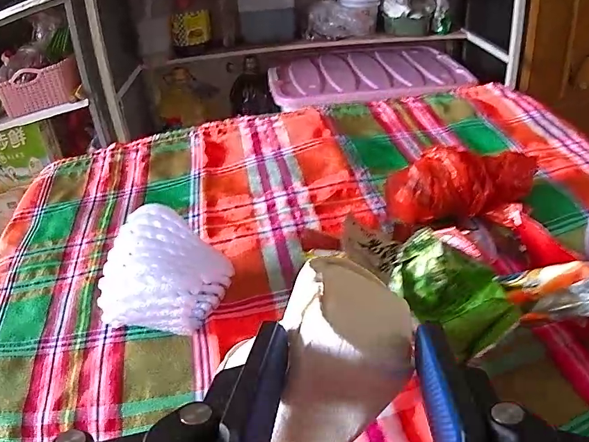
Question: If the wrist turned the camera away from the red snack bag at (448, 182), would it be turning left or right?
Answer: left

Question: Would a gripper starting at the left edge of the image have more or less risk of hitting the red snack bag at (448, 182) than one at the right edge?
Answer: less

Question: If something struck the green wrapper on its left as seen in the photo, would the green wrapper move toward the edge or the middle of the frame?
Answer: the edge

